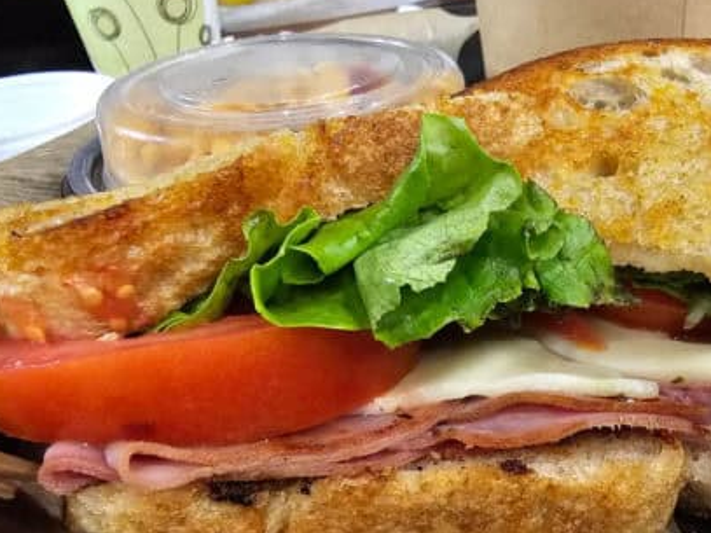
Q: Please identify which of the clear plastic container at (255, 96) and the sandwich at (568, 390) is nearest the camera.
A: sandwich
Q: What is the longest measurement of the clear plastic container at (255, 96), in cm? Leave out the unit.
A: 6.9
